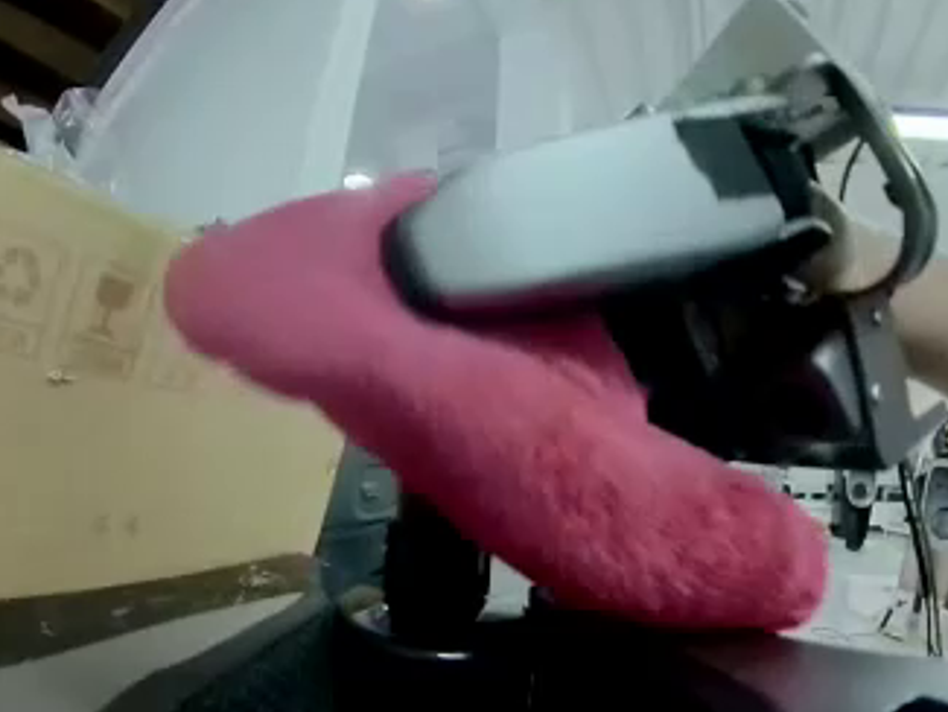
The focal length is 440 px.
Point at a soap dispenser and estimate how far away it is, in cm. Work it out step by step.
Location: (430, 570)
Edges: (383, 567), (487, 580)
Apparent size = sqrt((487 - 383)^2 + (580 - 567)^2) = 105 px
Real size ≈ 1.7 cm
Distance = focal length * real size / apparent size = 440 * 1.7 / 105 = 7.1 cm
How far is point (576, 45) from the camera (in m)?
1.844
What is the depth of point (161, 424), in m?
0.284
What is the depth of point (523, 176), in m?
0.087
